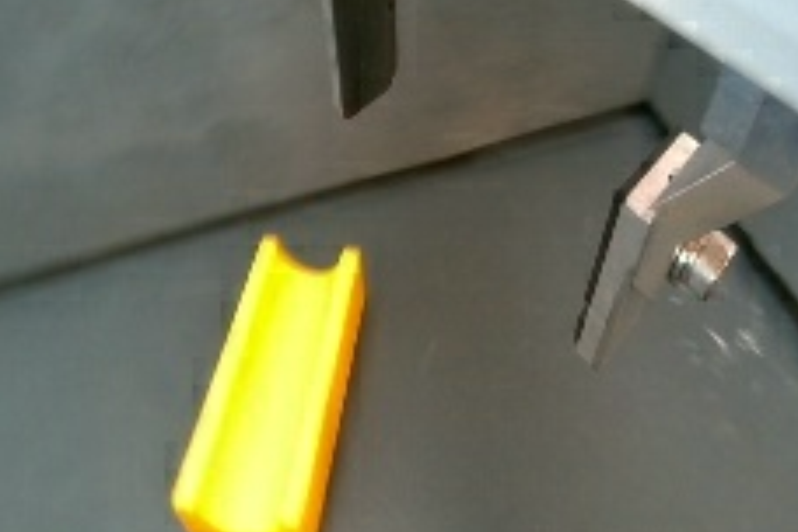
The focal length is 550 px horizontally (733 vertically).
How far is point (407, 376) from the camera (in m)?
0.254
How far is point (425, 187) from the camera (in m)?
0.316
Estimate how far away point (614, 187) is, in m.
0.317
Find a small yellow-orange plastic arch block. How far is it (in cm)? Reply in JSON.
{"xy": [253, 477], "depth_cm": 21.4}
